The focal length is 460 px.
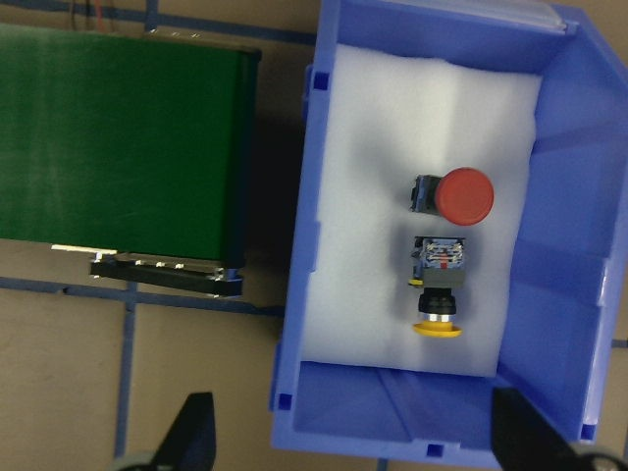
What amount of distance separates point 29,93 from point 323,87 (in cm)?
21.3

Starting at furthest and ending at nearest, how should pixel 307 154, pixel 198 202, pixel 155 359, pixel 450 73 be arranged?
pixel 155 359, pixel 450 73, pixel 198 202, pixel 307 154

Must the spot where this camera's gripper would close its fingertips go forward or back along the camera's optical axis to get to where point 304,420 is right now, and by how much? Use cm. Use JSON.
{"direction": "forward", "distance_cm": 13.4}

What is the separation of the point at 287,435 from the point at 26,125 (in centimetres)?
27.5

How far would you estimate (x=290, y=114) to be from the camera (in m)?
0.394

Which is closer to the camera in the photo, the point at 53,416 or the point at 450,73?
the point at 450,73

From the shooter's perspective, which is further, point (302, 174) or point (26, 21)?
point (26, 21)

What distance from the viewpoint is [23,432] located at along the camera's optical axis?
411mm

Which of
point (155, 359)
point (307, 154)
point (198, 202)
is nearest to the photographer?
point (307, 154)

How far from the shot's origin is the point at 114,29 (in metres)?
0.382

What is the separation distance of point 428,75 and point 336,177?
11.0 centimetres

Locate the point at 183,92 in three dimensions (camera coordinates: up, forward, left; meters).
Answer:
(0.101, 0.321, 0.093)

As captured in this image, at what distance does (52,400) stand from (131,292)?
0.405ft

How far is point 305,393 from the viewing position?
33.1 centimetres

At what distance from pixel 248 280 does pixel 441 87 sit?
0.751 ft

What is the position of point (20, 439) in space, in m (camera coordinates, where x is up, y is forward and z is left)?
(-0.185, 0.411, 0.269)

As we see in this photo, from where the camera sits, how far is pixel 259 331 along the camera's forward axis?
411mm

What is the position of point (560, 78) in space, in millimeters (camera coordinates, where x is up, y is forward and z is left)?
(120, 347, -187)

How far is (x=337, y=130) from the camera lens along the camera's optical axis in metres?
0.367

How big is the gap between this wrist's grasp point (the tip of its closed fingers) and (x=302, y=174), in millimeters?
138

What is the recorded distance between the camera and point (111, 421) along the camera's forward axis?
0.413 m

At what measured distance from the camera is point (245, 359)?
1.356 feet

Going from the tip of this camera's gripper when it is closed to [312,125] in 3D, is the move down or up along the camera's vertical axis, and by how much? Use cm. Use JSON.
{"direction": "up", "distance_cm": 12.0}

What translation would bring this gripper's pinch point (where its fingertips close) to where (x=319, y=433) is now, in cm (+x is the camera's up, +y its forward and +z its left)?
(-6.5, 12.2, 1.0)

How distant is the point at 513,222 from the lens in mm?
380

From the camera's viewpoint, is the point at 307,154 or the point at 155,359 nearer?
the point at 307,154

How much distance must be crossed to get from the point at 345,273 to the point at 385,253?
1.43 inches
